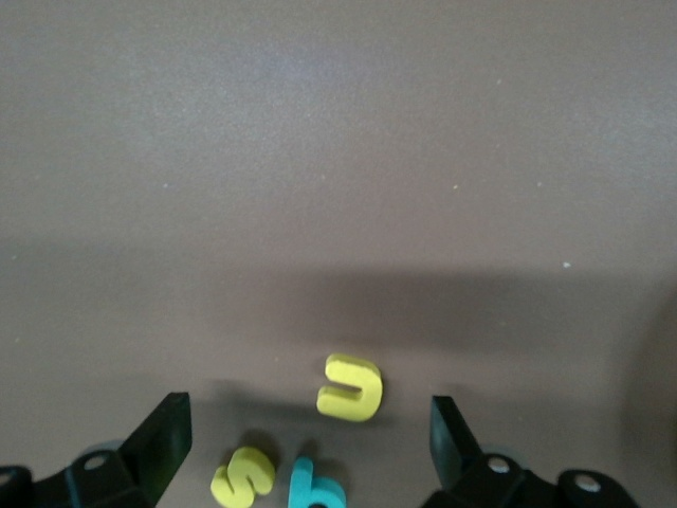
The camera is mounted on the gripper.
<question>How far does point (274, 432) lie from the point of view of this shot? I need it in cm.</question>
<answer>17.3cm</answer>
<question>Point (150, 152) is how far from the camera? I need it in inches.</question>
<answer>6.3in</answer>
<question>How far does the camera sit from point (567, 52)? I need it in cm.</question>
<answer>15.0cm</answer>
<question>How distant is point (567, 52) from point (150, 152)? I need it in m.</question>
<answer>0.163m</answer>
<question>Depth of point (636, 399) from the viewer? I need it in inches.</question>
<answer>6.5in</answer>
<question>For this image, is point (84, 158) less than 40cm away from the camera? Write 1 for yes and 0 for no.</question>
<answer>1</answer>
